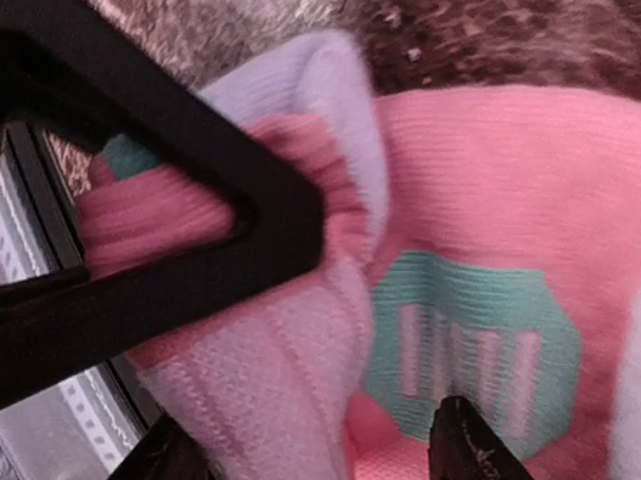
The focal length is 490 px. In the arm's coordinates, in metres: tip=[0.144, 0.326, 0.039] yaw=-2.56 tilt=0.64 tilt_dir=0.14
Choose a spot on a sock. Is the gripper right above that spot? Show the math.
Sock: at (551, 255)
Spot straight below the gripper: (318, 453)
Offset right in the image ~ 0.038 m
Offset up in the image ~ 0.045 m
Image right, in the arm's axes = (cos(yaw), sin(yaw)) = (cos(-2.56), sin(-2.56)) = (-0.836, -0.549)
Image up, in the arm's axes = (-sin(yaw), cos(yaw)) = (0.549, -0.836)
Move = offset right * image right + offset up * image up = 0.038 * (-0.836, -0.549) + 0.045 * (0.549, -0.836) = (-0.007, -0.058) m
Target = tip + move = (0.144, 0.326) + (-0.007, -0.058) = (0.137, 0.268) m
Distance to move = sqrt((-0.007)**2 + (-0.058)**2) = 0.058 m
Lined up (within 0.02 m)? 0.058 >= 0.02, so no
